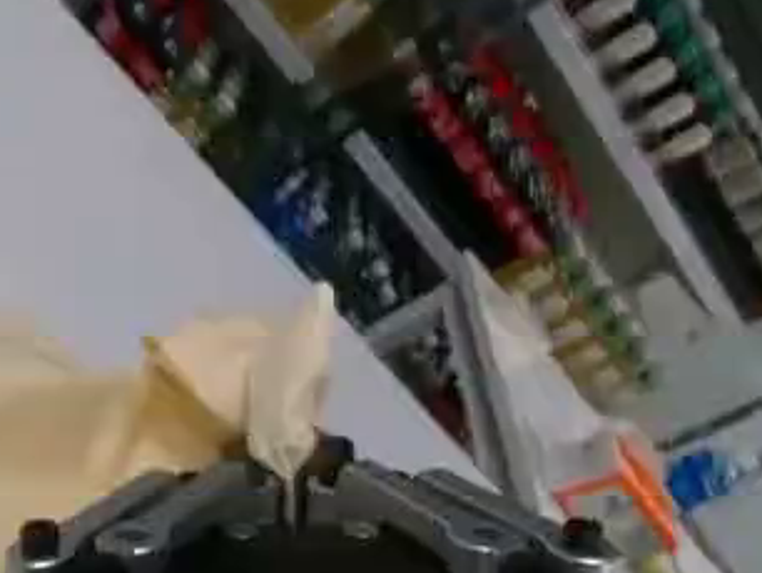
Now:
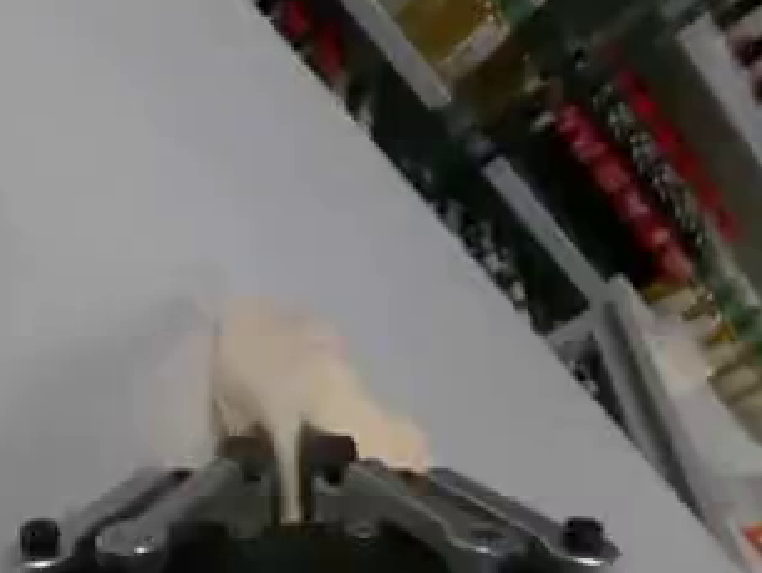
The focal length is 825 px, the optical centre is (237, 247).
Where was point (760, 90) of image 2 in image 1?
[607, 77]
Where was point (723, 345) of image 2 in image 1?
[574, 322]
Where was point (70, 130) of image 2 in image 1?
out of view
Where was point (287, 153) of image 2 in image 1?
[13, 103]
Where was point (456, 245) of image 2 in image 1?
[237, 209]
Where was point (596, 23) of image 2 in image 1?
[448, 3]
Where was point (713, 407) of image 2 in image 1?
[554, 380]
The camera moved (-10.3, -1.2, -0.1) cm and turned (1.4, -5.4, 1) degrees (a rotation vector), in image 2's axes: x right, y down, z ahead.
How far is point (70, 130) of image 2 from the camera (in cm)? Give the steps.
In image 1: out of view, so can't triangulate
Depth by eye ≈ 28.6 cm
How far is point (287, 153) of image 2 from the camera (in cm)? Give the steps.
In image 1: (13, 103)
Lens distortion: small
Without the rotation = (13, 103) rotated by (-1.4, 5.4, -1) degrees = (93, 130)
Shift in x = 93 - 287 = -194 px
Pixels from centre = 93 - 237 = -144 px
Depth = (focal length × move right - pixels from centre × move ahead) / shift = (825 × (-10.3) - (-144) × (-0.1)) / (-194) = (-8497.5 - 14.4) / (-194) = -8511.9 / (-194) = 43.9 cm
